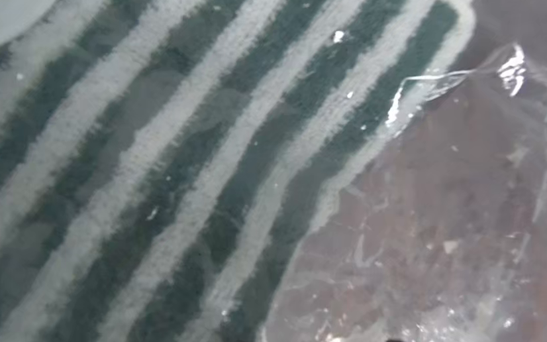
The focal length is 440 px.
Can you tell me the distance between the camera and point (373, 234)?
0.546 ft

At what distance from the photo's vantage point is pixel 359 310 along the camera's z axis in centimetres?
16.6

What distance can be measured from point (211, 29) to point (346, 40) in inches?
1.52

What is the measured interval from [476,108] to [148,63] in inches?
5.20

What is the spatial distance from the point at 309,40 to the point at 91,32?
0.179 feet

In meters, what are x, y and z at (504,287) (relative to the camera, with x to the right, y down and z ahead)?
(0.097, 0.044, 0.183)

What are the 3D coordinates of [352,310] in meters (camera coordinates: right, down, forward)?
(0.029, 0.046, 0.166)

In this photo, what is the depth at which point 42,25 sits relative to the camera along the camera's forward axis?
0.104 metres

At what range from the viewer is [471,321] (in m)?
0.179

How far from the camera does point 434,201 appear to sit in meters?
0.172

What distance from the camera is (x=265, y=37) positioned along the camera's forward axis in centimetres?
11.7

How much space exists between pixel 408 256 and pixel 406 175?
0.028m

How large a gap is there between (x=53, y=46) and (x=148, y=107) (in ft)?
0.079

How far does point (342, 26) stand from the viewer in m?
0.123

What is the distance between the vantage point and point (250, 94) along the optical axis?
0.119 metres

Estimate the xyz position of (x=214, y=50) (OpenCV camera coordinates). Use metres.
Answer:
(-0.015, -0.030, 0.114)

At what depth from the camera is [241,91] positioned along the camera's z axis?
0.118 m
